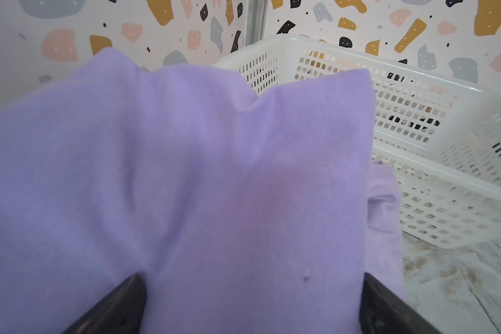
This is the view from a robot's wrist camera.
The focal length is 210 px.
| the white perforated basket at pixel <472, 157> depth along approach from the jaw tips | 18.9 centimeters |
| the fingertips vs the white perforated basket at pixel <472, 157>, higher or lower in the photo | lower |
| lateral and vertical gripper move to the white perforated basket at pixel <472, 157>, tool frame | 29.4 centimeters right / 2.7 centimeters down |
